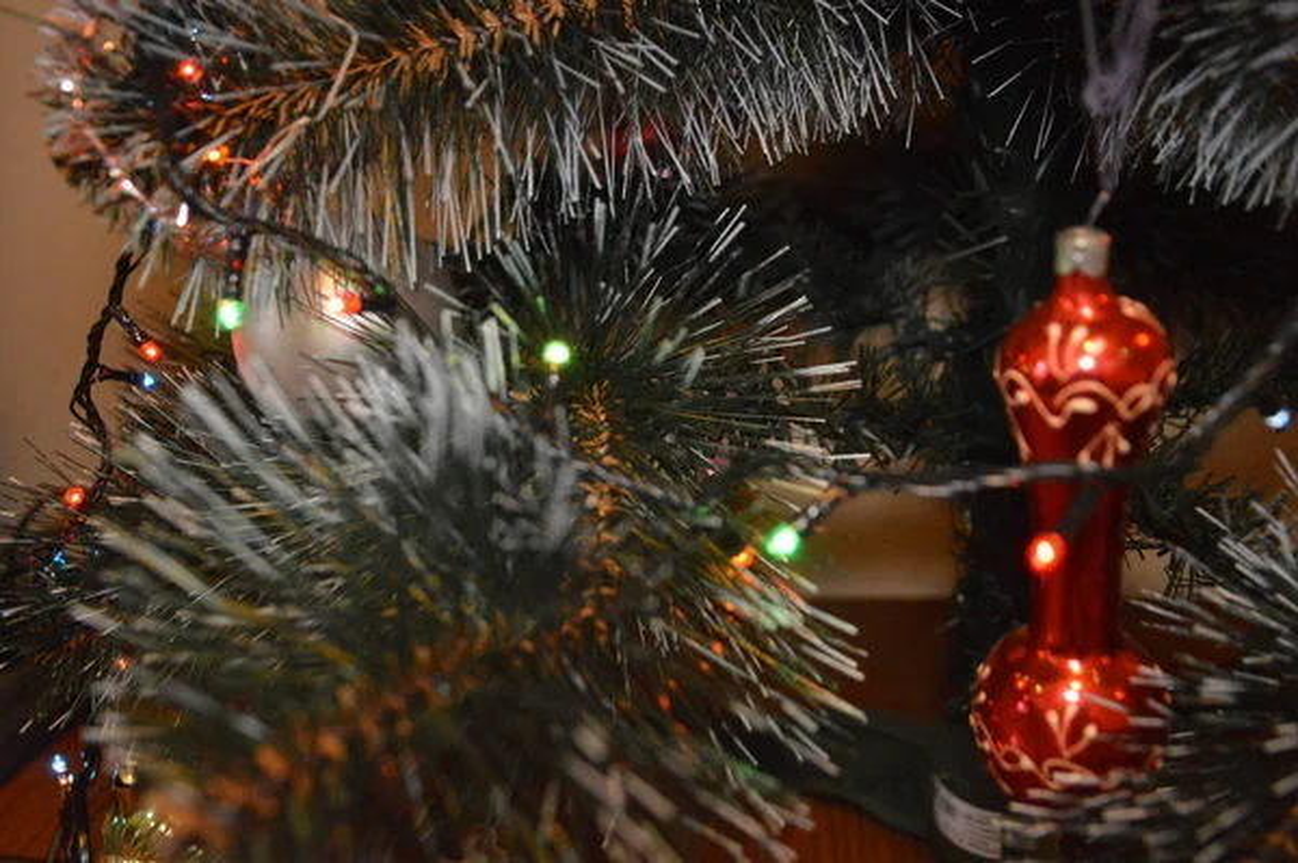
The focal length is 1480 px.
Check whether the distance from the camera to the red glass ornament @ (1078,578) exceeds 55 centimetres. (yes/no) no
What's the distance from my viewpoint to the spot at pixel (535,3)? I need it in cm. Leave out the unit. 37.4
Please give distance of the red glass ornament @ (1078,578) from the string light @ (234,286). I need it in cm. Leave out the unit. 21.4
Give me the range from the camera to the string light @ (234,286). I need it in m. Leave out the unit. 0.365
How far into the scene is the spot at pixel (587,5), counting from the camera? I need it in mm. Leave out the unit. 376
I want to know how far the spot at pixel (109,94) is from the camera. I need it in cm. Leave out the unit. 34.3
